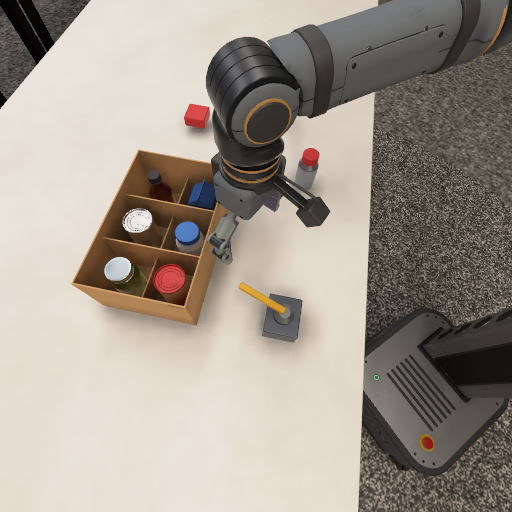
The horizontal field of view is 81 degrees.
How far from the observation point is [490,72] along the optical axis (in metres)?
2.190

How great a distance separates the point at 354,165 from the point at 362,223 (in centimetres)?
16.6

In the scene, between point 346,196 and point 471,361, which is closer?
point 346,196

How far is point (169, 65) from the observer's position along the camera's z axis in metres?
0.869

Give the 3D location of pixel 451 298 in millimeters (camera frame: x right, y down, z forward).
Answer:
(934, 203, 1423)

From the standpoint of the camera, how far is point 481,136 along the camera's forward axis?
1.901 meters

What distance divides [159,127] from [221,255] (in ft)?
1.735

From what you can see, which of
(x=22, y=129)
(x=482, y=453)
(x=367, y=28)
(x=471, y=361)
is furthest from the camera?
(x=482, y=453)

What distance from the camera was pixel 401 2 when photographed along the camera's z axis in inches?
9.38

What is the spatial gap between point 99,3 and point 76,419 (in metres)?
1.240

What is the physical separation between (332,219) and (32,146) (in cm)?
73.5

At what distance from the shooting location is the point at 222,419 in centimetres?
48.8

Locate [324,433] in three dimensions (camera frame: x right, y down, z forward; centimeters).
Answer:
(11.1, 28.9, 48.5)

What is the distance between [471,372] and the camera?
35.94 inches

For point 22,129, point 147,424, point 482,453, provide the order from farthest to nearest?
point 482,453, point 22,129, point 147,424

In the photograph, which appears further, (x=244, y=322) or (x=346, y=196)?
(x=346, y=196)

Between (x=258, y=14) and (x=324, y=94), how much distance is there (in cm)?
101.5

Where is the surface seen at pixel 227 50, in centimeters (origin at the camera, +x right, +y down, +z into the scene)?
(-2.2, -16.0, 23.2)

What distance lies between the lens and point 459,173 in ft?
5.777

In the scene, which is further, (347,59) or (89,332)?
(89,332)

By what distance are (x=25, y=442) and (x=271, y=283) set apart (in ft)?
1.553

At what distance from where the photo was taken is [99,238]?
49.8cm

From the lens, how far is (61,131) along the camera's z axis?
0.743m
